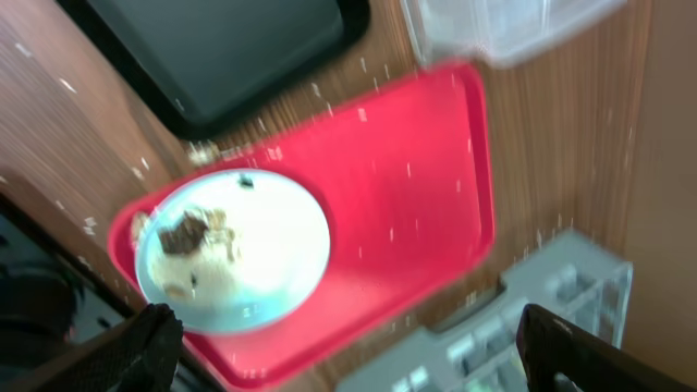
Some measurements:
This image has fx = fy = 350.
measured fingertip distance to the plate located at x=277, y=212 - 0.276 m
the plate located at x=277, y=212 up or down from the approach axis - down
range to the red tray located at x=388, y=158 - 0.394 m
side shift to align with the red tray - right: 0.044 m
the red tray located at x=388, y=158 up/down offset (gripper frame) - down: 0.063 m
